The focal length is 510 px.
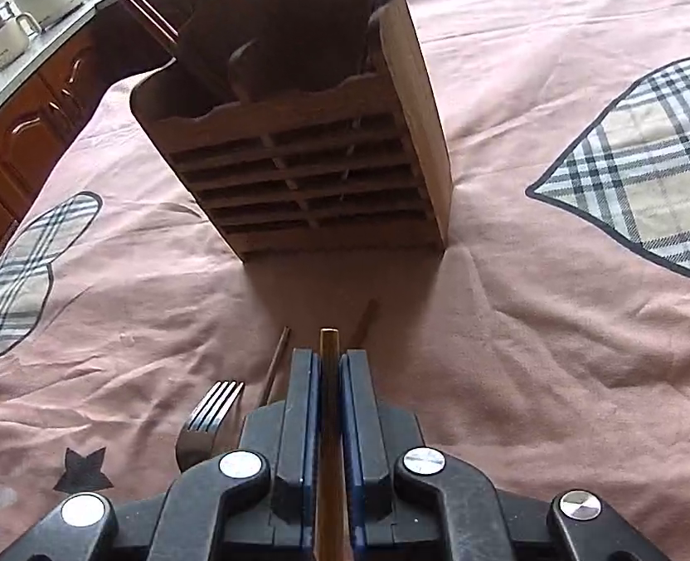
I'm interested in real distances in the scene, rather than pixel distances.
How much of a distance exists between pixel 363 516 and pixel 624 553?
4.0 centimetres

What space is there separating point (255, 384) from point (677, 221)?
9.83 inches

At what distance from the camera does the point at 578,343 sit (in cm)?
22.3

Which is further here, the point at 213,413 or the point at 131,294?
the point at 131,294

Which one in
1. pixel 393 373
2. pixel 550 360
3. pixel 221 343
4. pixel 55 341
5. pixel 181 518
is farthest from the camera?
pixel 55 341

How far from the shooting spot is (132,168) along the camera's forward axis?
0.499 meters

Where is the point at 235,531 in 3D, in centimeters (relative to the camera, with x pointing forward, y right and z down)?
(7.0, -1.6, 3.8)

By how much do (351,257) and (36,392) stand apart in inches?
10.00

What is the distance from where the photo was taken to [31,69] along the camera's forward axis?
113.3 cm

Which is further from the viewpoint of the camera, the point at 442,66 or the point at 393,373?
the point at 442,66

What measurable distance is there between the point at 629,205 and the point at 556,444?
14.5cm

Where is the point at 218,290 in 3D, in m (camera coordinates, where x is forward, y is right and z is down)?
(0.333, -0.084, 0.008)

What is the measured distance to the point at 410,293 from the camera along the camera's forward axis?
0.280 meters

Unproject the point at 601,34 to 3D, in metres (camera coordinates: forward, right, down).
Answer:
(0.366, 0.227, -0.207)

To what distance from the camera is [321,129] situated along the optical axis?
0.799 ft

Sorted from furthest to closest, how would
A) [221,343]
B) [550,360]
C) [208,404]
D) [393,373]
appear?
[221,343]
[208,404]
[393,373]
[550,360]

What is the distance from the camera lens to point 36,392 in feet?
1.071

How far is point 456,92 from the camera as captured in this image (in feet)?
1.258

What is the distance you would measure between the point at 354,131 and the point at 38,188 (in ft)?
4.120

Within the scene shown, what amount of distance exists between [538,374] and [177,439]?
19.3 centimetres

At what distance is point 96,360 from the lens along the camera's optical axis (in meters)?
0.327

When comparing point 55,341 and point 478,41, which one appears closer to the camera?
point 55,341

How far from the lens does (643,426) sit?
0.184m
